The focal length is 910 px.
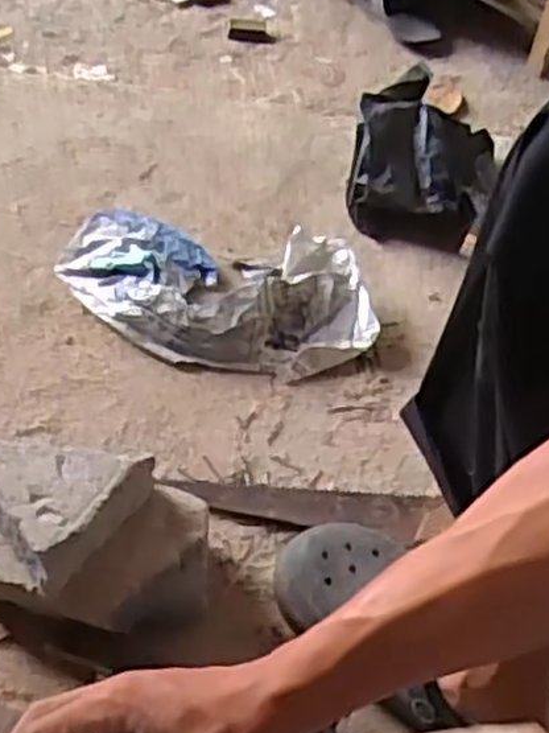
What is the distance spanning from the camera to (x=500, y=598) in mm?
391

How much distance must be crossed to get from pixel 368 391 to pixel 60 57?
78.6 centimetres

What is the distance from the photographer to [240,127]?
4.074 feet

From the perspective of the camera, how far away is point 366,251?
43.67 inches

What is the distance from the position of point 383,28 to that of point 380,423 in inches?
33.76

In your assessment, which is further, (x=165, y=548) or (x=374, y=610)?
(x=165, y=548)

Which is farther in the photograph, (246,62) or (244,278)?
(246,62)

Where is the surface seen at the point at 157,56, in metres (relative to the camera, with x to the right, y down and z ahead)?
(-0.185, -0.489, 1.436)

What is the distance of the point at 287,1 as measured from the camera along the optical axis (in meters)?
1.612

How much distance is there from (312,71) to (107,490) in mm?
940

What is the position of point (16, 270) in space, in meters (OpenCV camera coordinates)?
(-0.299, -0.111, 1.045)

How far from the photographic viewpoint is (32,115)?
1.249 meters

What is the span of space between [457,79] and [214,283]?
0.638 metres

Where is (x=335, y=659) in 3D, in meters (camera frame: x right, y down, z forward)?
(0.028, 0.134, 0.411)

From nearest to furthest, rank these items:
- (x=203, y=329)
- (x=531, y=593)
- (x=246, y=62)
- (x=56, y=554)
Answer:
(x=531, y=593), (x=56, y=554), (x=203, y=329), (x=246, y=62)

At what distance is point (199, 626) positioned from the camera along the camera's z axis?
2.471ft

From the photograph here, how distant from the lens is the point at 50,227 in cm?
109.5

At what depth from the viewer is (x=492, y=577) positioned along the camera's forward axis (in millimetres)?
388

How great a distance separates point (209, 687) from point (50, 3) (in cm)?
138.0

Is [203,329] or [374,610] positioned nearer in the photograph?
[374,610]

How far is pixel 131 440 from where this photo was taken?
89.9 cm

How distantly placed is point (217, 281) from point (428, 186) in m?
0.285

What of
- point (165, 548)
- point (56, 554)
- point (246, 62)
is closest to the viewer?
point (56, 554)
